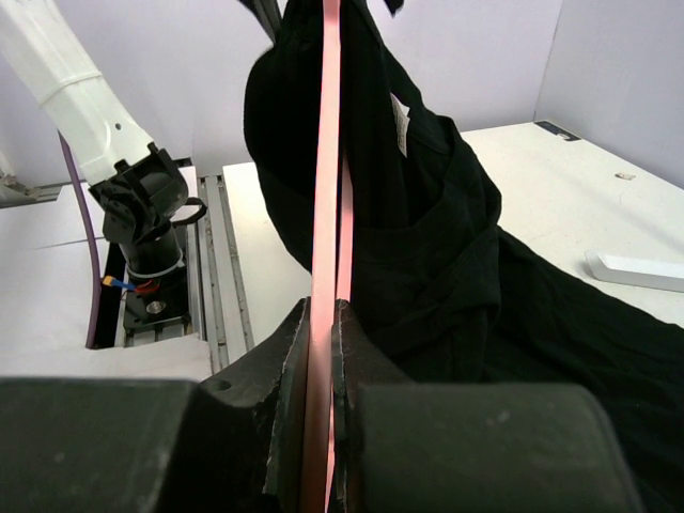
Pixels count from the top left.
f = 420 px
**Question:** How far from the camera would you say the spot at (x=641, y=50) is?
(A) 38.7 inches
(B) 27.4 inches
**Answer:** (B) 27.4 inches

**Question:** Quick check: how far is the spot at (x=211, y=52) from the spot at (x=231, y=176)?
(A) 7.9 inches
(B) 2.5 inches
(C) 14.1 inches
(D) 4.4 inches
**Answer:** (A) 7.9 inches

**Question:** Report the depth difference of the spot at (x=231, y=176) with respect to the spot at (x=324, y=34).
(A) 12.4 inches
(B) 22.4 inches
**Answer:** (B) 22.4 inches

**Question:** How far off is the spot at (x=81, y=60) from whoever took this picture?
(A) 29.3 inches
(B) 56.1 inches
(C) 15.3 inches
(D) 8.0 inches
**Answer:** (C) 15.3 inches

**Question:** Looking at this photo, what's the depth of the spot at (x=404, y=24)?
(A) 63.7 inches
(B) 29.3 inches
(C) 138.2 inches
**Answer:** (B) 29.3 inches

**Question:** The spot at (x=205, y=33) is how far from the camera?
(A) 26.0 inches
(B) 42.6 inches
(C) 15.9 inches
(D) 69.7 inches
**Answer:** (A) 26.0 inches

